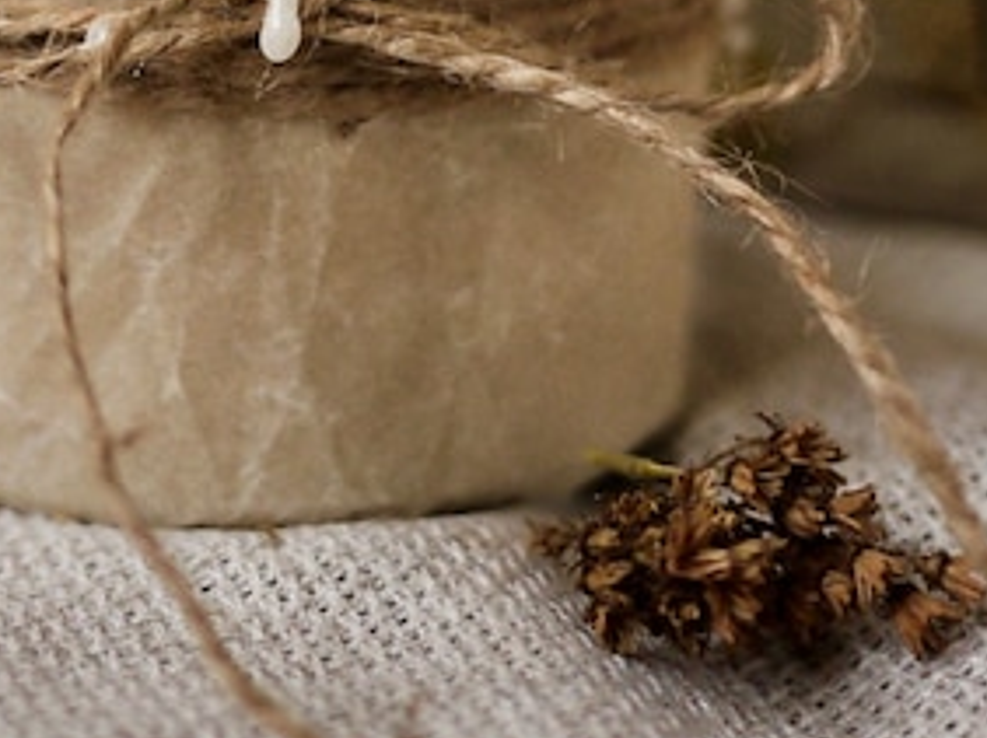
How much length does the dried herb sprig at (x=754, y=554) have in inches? Roughly 1.7 in
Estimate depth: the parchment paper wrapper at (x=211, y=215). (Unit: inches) Roughly 14.6 in
